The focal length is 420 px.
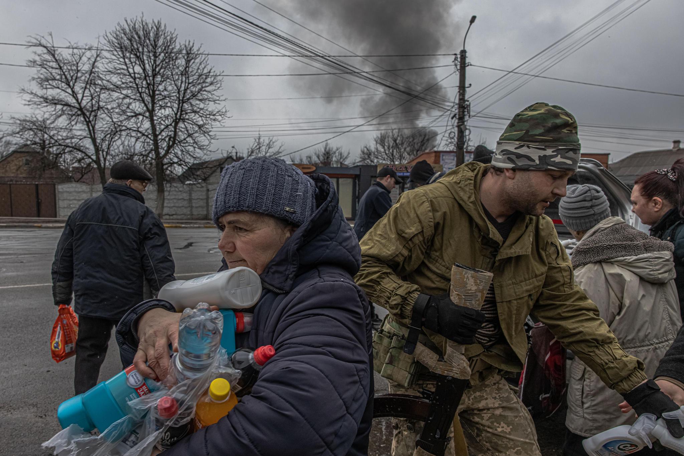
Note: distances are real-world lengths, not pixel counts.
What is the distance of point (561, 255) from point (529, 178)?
21.3 inches

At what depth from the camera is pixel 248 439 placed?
2.77 ft

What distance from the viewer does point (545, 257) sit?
81.1 inches

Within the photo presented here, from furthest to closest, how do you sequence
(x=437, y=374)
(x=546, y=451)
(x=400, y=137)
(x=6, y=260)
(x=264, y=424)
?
1. (x=400, y=137)
2. (x=6, y=260)
3. (x=546, y=451)
4. (x=437, y=374)
5. (x=264, y=424)

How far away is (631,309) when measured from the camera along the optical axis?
238 cm

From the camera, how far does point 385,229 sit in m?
2.01

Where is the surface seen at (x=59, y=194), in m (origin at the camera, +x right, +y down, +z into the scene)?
(-16.99, -2.02, 25.20)

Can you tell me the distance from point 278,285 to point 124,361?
1.87ft

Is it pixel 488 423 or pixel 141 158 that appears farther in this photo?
pixel 141 158

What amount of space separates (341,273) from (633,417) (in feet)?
7.52

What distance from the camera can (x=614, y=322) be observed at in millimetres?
2412

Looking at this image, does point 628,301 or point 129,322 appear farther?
point 628,301

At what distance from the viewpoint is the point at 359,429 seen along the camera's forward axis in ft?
4.08

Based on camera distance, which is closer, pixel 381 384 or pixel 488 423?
pixel 488 423

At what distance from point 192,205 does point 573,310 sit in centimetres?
2594

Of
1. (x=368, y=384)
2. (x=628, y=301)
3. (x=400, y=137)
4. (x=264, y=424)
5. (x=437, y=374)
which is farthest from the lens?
(x=400, y=137)

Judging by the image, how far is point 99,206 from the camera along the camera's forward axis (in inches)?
133

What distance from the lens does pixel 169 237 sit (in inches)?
630

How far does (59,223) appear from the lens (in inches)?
815

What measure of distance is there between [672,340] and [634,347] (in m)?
0.21

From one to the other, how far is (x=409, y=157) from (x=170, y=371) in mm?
47000

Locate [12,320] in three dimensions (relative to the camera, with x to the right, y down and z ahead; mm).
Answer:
(-4159, 1174, 5289)

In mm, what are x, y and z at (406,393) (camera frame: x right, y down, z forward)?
(327, 841, 2133)
